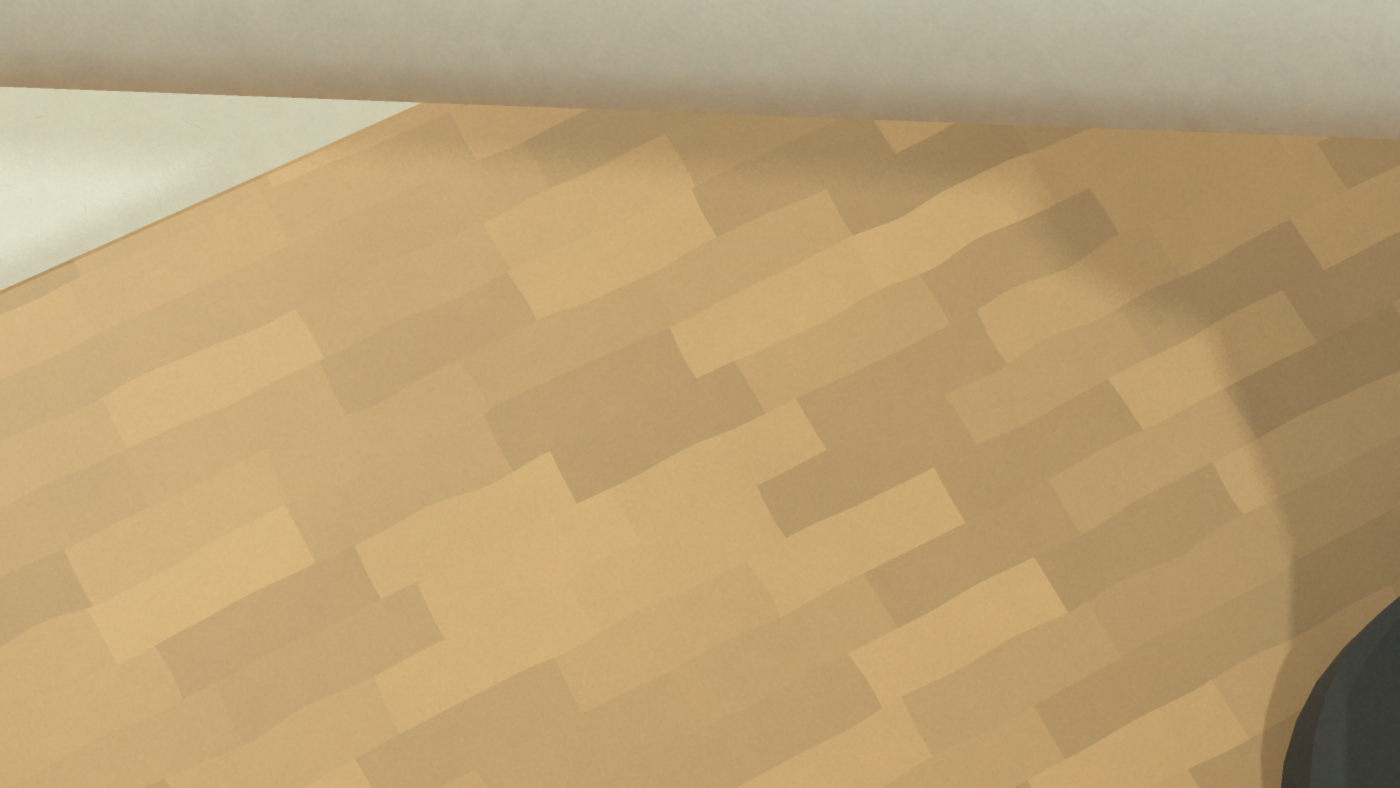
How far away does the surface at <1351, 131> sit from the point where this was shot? 26.6 cm
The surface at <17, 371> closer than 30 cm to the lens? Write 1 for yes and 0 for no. 0
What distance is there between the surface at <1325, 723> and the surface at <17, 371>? 32.6 cm
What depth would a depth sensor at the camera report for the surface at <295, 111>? 151.9 cm
